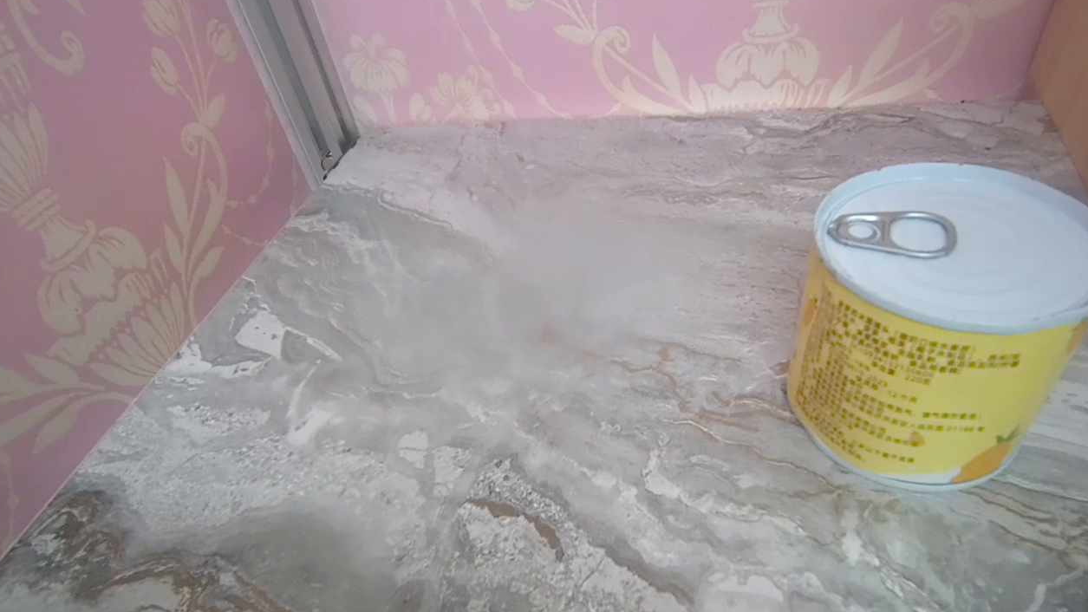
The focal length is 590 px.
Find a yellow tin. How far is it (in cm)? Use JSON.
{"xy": [953, 327], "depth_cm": 14.3}
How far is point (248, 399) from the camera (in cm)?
24.0
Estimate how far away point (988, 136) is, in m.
0.315
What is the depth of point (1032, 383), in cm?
15.1
